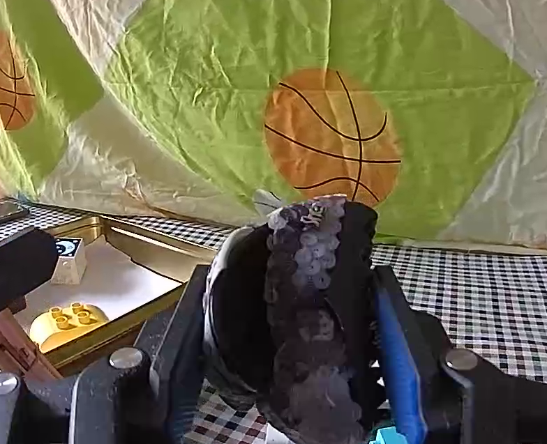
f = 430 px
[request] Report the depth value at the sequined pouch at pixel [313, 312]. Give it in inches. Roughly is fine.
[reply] Estimated at 4 inches.
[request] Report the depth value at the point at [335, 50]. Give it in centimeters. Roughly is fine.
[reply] I'd say 43 centimeters.
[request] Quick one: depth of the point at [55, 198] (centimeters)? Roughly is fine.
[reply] 60 centimeters or so.
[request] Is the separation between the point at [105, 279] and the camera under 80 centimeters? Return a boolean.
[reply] True
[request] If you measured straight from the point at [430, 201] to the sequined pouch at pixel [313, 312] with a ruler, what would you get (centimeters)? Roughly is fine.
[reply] Roughly 39 centimeters in a straight line.
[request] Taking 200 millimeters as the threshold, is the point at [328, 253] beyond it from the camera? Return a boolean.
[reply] False
